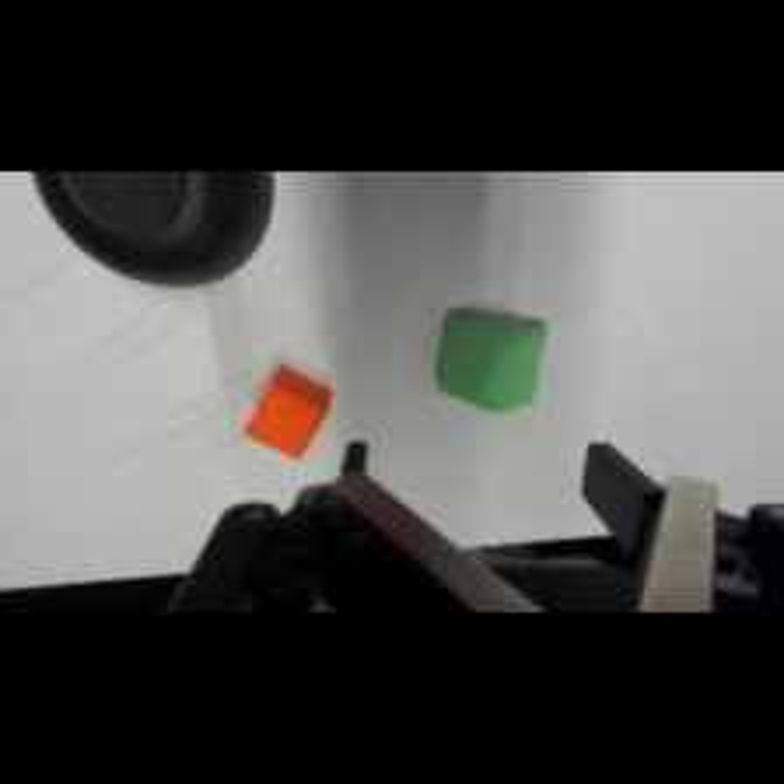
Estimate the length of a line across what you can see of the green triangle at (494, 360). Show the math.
Real size ≈ 9.2 cm
Edges: (437, 350), (537, 369)
Apparent size = √((537 − 437)² + (369 − 350)²) = 102 px
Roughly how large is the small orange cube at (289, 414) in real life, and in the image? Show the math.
Real size ≈ 6.6 cm
Edges: (274, 445), (307, 379)
Apparent size = √((307 − 274)² + (445 − 379)²) = 74 px
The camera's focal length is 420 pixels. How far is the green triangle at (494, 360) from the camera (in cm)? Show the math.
Depth = focal length × real size ÷ apparent size = 420 × 9.2 ÷ 102 = 37.9 cm
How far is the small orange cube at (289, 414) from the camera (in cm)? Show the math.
Depth = focal length × real size ÷ apparent size = 420 × 6.6 ÷ 74 = 37.5 cm
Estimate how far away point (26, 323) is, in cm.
37.5
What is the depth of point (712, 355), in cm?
43.0
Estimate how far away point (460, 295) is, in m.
0.39
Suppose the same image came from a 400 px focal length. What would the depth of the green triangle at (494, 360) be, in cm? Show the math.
Depth = focal length × real size ÷ apparent size = 400 × 9.2 ÷ 102 = 36.1 cm
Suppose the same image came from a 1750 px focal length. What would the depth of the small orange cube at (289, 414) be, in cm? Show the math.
Depth = focal length × real size ÷ apparent size = 1750 × 6.6 ÷ 74 = 156.1 cm
